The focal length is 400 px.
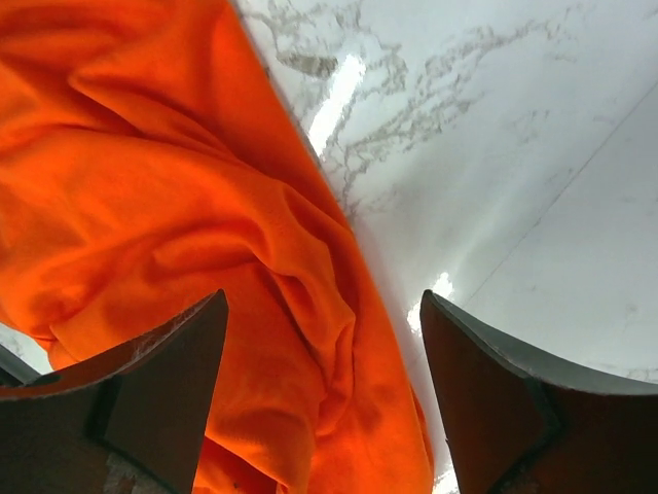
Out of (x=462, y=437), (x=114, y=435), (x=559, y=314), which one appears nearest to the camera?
(x=114, y=435)

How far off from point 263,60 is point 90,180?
9.2 cm

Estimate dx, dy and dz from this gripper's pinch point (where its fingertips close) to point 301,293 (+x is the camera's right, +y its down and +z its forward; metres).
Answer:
(-0.009, -0.002, 0.021)

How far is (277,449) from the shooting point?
155mm

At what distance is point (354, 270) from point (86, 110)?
13.3 cm

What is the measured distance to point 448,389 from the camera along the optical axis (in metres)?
0.118

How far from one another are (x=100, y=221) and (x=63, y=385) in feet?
0.431

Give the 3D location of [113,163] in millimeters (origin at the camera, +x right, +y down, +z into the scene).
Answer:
(-90, -36, 168)

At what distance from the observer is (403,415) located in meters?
0.184

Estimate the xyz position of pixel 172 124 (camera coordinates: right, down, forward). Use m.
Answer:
(-0.065, -0.052, 0.167)

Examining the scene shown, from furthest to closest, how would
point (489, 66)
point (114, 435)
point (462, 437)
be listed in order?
point (489, 66)
point (462, 437)
point (114, 435)

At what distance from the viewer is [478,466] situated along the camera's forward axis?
3.74 inches

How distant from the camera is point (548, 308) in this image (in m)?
0.168

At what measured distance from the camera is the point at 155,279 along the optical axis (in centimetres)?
18.8

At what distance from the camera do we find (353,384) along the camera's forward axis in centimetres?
19.0

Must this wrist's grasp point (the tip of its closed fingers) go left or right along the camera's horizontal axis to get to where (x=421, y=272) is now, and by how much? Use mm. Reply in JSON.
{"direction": "right", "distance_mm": 44}

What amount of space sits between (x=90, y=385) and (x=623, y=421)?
80mm

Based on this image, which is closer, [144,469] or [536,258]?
[144,469]

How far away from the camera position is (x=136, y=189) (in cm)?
17.2

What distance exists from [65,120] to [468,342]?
0.593 ft

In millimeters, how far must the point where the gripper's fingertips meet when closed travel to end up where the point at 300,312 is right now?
23

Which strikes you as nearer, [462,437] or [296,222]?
[462,437]

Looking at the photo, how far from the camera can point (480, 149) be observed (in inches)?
6.13

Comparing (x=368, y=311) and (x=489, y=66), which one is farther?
(x=368, y=311)

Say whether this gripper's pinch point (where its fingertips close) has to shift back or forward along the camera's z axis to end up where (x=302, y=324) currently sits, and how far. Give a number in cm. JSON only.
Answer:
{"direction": "forward", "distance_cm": 2.0}

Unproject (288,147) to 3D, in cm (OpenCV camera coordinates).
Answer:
(-1.7, -4.4, 17.5)

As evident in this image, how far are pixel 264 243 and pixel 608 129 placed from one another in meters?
0.134
